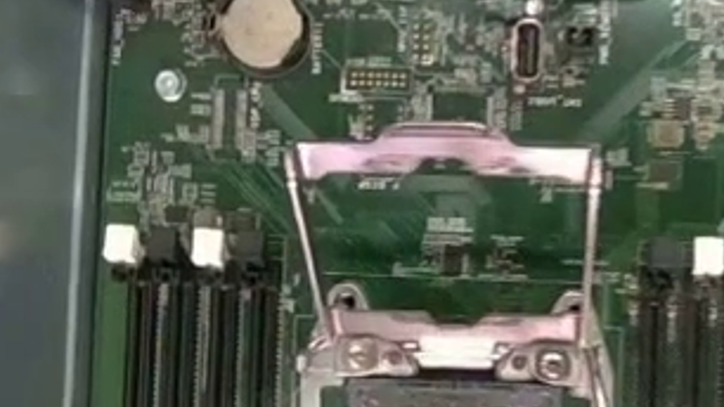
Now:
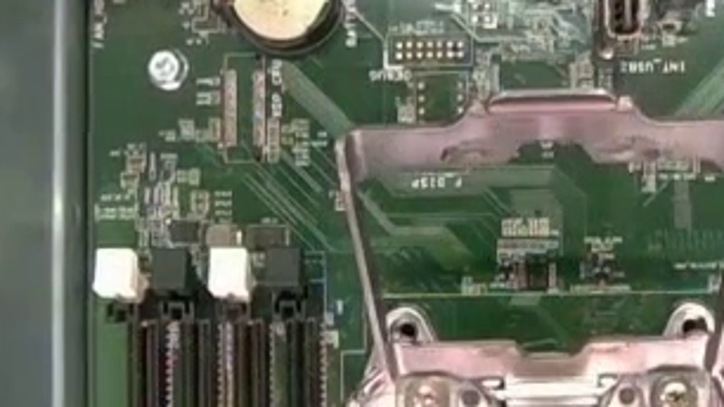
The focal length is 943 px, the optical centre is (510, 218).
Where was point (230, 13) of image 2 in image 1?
[221, 43]
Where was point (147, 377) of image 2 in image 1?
[141, 327]
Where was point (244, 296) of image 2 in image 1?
[219, 267]
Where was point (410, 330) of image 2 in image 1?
[350, 300]
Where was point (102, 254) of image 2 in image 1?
[111, 228]
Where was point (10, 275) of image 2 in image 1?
[39, 241]
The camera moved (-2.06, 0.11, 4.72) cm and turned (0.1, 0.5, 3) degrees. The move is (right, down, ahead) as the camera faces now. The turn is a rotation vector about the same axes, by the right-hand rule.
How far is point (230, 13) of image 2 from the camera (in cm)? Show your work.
Same point in image 1: (221, 43)
Lens distortion: small
With the camera's turn undone = (221, 43) rotated by (-0.1, -0.5, -3) degrees = (203, 60)
Disparity in y = 60 − 13 = 47 px
Pixels from centre = 60 − 218 = -158 px
Depth = (focal length × move down − pixels from centre × move ahead) / disparity = (943 × 0.11 − (-158) × 4.72) / 47 = (103.73 − (-745.76)) / 47 = 849.49 / 47 = 18.1 cm
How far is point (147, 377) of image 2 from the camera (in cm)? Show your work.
Same point in image 1: (141, 327)
Lens distortion: small
With the camera's turn undone = (141, 327) rotated by (-0.1, -0.5, -3) degrees = (138, 348)
Disparity in y = 348 − 377 = -29 px
Pixels from centre = 348 − 218 = 130 px
Depth = (focal length × move down − pixels from centre × move ahead) / disparity = (943 × 0.11 − 130 × 4.72) / (-29) = (103.73 − 613.6) / (-29) = -509.87 / (-29) = 17.6 cm
